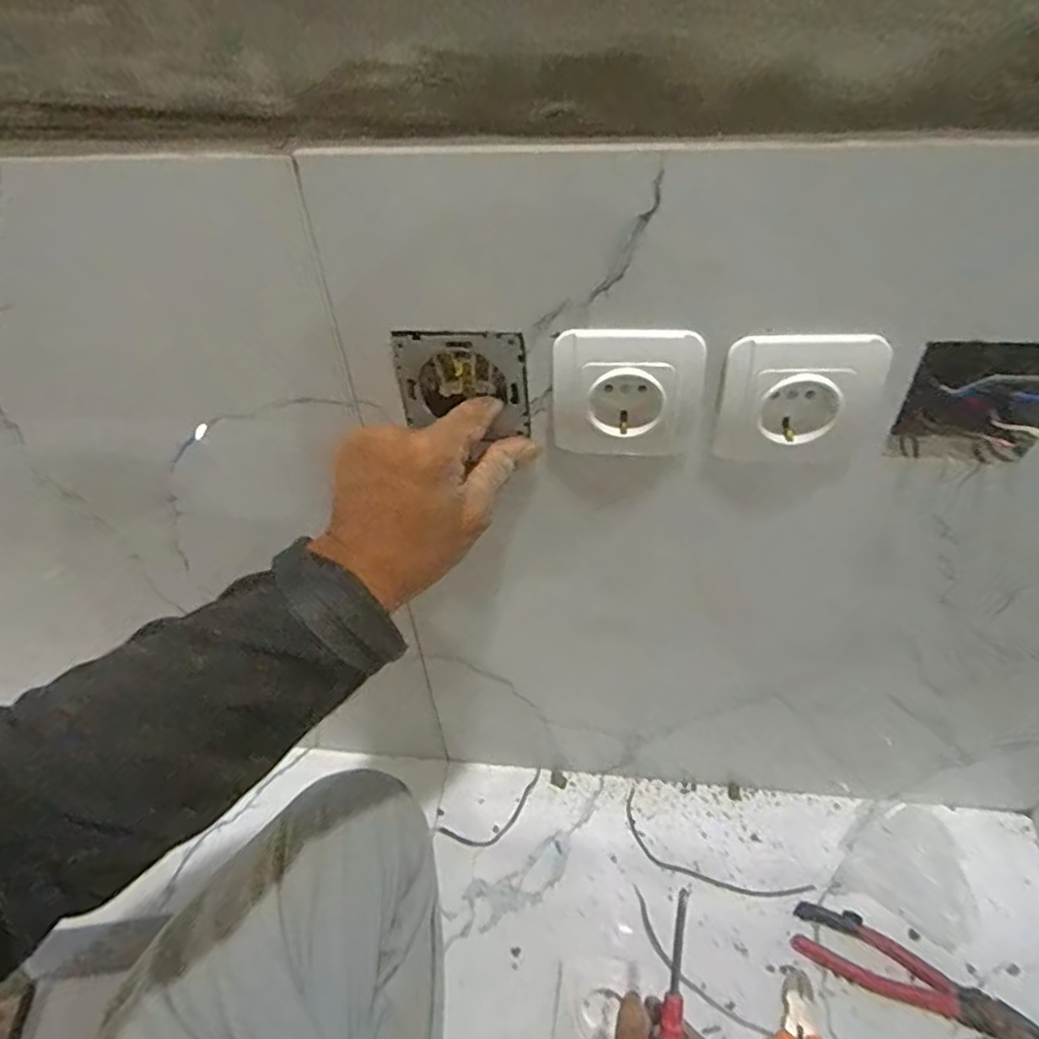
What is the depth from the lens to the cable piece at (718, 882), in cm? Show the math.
Opposite edges: (630, 789), (814, 890)
True span across the view ≈ 20.0 cm
Apparent span = √((814 − 630)² + (890 − 789)²) = 210 px
Focal length ≈ 660 px
Depth = focal length × true span / apparent span = 660 × 20.0 / 210 = 62.9 cm
